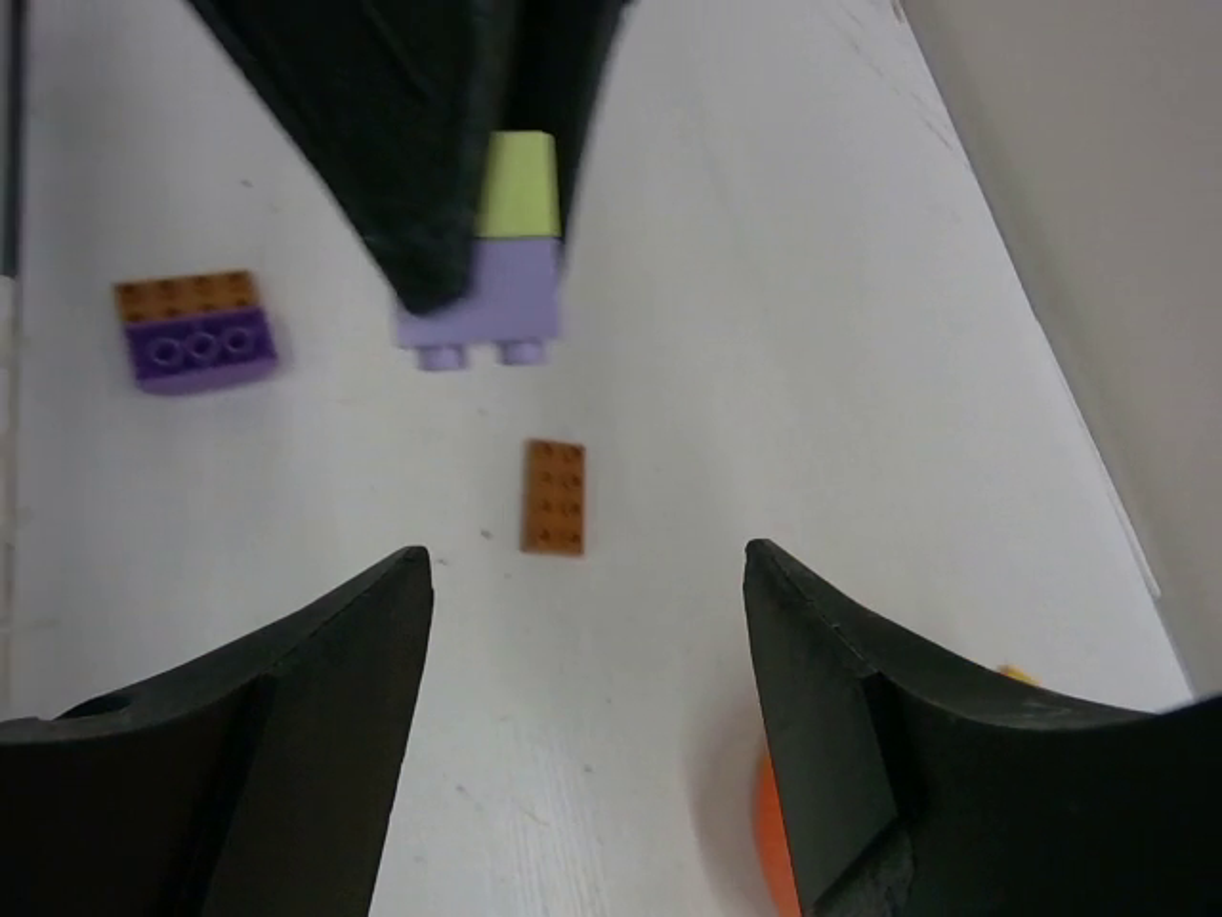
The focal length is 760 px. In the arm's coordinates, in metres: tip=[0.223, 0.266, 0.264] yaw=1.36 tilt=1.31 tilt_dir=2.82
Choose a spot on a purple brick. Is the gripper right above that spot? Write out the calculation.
Purple brick: pixel (222, 348)
Spot straight below the gripper: (418, 700)
Offset right in the picture: about -0.113 m
Offset up in the picture: about 0.162 m
Picture right, in the arm's axes = (cos(yaw), sin(yaw)) = (cos(1.36), sin(1.36)) = (0.209, 0.978)
Picture up, in the arm's axes = (-sin(yaw), cos(yaw)) = (-0.978, 0.209)
Move = offset right * picture right + offset up * picture up = -0.113 * (0.209, 0.978) + 0.162 * (-0.978, 0.209) = (-0.182, -0.077) m
Goal = tip + move = (0.223, 0.266) + (-0.182, -0.077) = (0.041, 0.189) m
Distance to move = sqrt((-0.182)^2 + (-0.077)^2) = 0.198 m
Lined up (within 0.02 m)? 0.198 >= 0.02, so no
